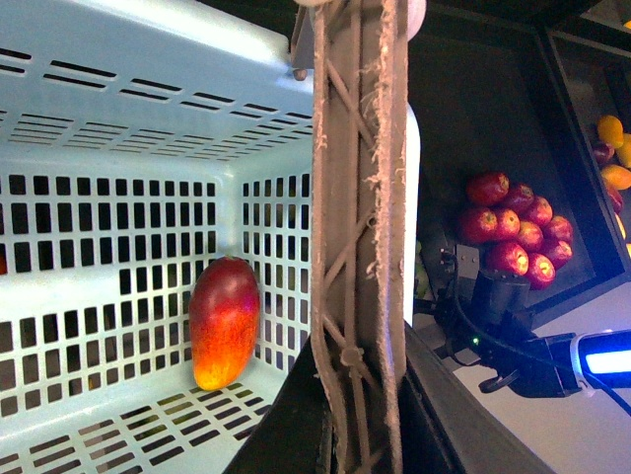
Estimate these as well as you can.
Along the camera's viewing axis, the spot at column 456, row 427 is 0.062 m out.
Relative to the camera, the mango seen at column 225, row 316 sits at a depth of 0.330 m.
The camera is separated from the handle seen at column 360, row 197 by 0.073 m.
